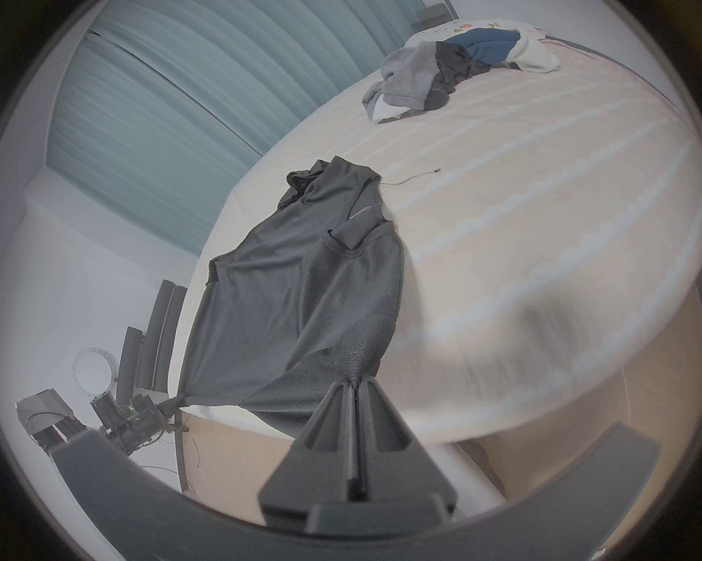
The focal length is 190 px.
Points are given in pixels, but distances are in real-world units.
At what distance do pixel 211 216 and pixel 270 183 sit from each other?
5.368ft

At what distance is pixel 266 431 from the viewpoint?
0.652 feet

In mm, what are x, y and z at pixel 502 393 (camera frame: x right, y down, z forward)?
(109, 80, 100)

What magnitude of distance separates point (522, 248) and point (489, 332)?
77 millimetres

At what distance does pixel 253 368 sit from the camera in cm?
23.8

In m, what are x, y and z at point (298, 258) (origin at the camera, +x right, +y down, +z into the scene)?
(-0.077, -0.033, 0.277)

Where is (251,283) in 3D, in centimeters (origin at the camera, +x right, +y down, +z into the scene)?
(-19.3, 0.6, 34.5)

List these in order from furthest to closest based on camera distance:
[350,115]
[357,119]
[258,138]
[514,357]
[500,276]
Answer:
[258,138] > [350,115] > [357,119] > [500,276] > [514,357]

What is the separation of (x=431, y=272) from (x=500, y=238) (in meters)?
0.071

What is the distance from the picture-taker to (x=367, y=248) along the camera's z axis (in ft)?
0.653

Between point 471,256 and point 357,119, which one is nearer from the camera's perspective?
point 471,256

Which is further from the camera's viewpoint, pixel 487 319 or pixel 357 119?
pixel 357 119

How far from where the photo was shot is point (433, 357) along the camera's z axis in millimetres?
138

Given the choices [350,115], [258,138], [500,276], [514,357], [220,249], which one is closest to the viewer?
[514,357]

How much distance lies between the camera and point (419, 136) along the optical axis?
24.8cm

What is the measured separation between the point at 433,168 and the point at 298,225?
0.236 m

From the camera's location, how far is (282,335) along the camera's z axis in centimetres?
22.9

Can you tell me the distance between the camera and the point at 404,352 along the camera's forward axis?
0.501 ft

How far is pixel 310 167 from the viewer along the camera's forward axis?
1.393 ft

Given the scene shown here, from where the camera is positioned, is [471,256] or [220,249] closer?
[471,256]

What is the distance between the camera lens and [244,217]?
0.583 meters

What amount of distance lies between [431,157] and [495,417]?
0.959ft

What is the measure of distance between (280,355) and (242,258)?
30.6cm
